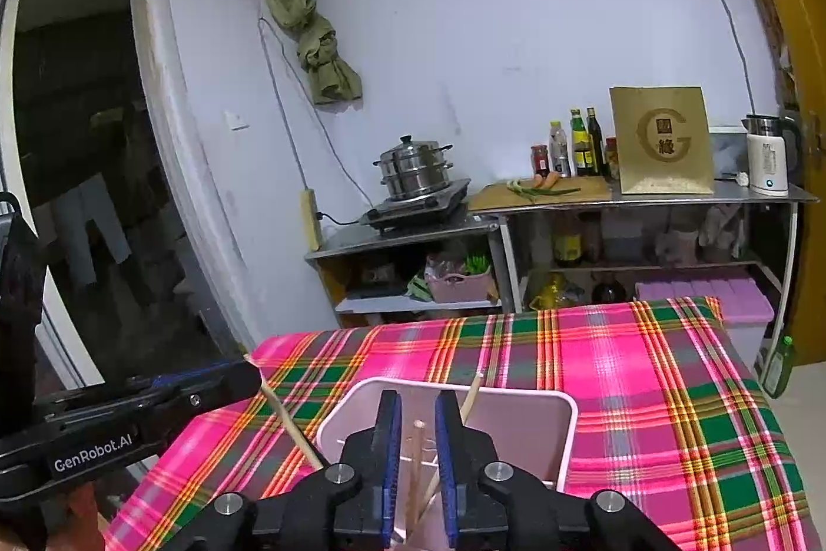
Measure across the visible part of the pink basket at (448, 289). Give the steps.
Actual size ≈ 21.5 cm
Edge pixels: (430, 292), (492, 284)
Apparent size = √((492 − 430)² + (292 − 284)²) = 63 px
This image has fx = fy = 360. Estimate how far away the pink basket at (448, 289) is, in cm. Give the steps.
Distance = focal length × actual size ÷ apparent size = 360 × 21.5 ÷ 63 = 122.9 cm
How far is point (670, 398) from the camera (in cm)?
29.7
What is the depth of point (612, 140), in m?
1.090
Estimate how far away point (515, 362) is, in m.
0.435
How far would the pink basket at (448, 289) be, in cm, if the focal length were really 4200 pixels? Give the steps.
Distance = focal length × actual size ÷ apparent size = 4200 × 21.5 ÷ 63 = 1433.3 cm
